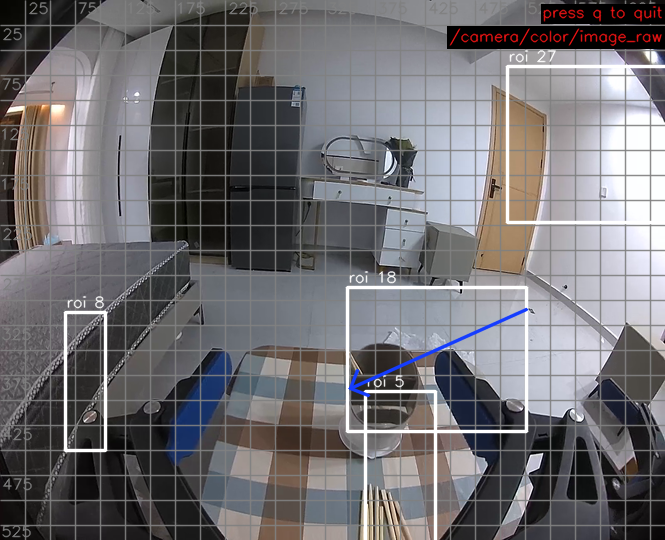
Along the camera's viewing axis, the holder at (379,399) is 0.38 m out.
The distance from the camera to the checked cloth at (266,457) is 0.35 m.
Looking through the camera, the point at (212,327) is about 1.23 m away.
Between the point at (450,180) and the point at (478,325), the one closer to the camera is the point at (478,325).
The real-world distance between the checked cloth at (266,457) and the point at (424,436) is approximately 0.30 m.
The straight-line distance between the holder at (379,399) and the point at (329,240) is 2.16 m.
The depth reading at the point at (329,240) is 2.46 m.
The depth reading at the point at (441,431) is 0.42 m.
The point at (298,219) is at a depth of 2.17 m.
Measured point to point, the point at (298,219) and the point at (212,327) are 1.27 m apart.
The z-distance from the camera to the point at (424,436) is 0.41 m.
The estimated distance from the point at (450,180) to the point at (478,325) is 1.48 m.
